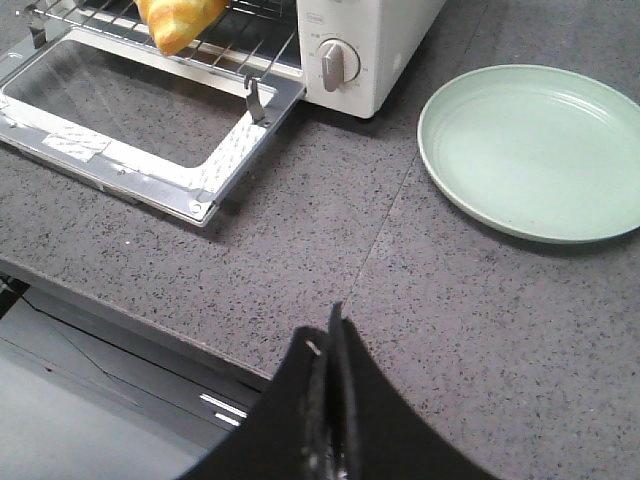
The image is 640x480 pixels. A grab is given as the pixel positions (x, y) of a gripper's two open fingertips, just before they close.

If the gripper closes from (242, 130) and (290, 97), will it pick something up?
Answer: No

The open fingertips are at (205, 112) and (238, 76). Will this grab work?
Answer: No

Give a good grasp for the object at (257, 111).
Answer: [[235, 107], [273, 102]]

